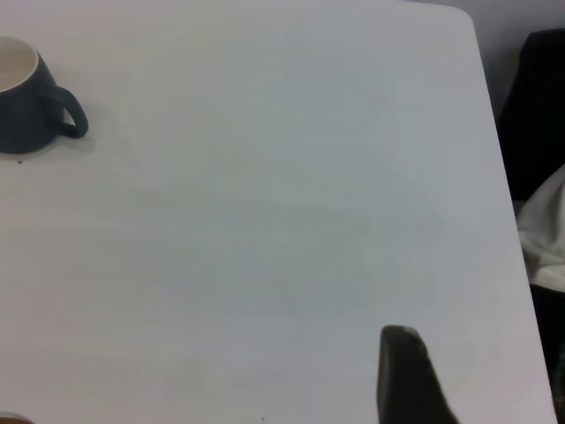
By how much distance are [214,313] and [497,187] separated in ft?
1.123

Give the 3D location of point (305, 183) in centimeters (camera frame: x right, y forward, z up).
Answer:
(3.1, 58.0, 3.6)

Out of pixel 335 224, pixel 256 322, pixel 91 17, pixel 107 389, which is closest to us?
pixel 107 389

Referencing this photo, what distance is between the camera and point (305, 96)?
2.122ft

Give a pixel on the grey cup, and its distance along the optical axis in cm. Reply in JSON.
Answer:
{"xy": [22, 110], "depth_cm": 51.4}

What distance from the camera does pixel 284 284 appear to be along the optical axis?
1.693 ft

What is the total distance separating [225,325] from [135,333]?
7.9cm

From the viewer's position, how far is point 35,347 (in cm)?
46.4

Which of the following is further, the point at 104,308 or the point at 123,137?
the point at 123,137

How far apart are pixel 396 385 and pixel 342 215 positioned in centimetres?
47.1

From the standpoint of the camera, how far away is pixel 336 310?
0.507 m

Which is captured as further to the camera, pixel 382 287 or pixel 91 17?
pixel 91 17

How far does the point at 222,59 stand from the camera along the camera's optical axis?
666 millimetres

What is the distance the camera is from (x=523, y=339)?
510 mm

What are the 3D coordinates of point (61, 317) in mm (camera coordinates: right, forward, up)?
(-191, 480, -90)

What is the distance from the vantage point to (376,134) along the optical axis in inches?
24.62

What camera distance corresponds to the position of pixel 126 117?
0.604m

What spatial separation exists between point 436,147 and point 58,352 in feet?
1.472
